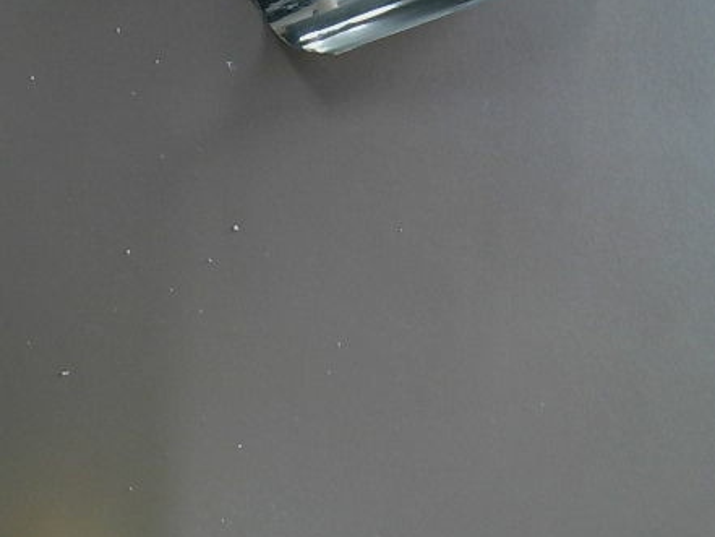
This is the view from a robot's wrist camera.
Input: What's the camera's distance to the surface at (689, 456)?
A. 147 mm
B. 316 mm
C. 32 mm
D. 68 mm
Output: B. 316 mm
Input: Please report the distance between the lens and the surface at (417, 51).
A. 641 mm
B. 440 mm
C. 302 mm
Output: C. 302 mm
Input: For the log: distance between the surface at (417, 51) and the surface at (224, 167)?
A. 192 mm
B. 89 mm
Output: B. 89 mm
Input: What is the depth value of the surface at (224, 167)?
A. 297 mm
B. 1094 mm
C. 154 mm
D. 570 mm
Output: A. 297 mm
Input: Give me the depth of the surface at (159, 421).
A. 645 mm
B. 298 mm
Output: B. 298 mm
Input: What's the distance between the surface at (167, 485) and the surface at (689, 456)?
A. 216 mm
B. 391 mm
Output: A. 216 mm
